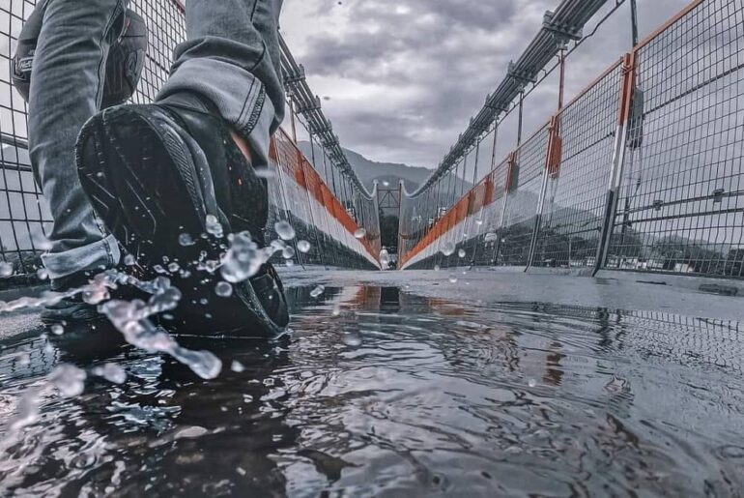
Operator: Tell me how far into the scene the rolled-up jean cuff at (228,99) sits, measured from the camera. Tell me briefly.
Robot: Roughly 771 mm from the viewpoint.
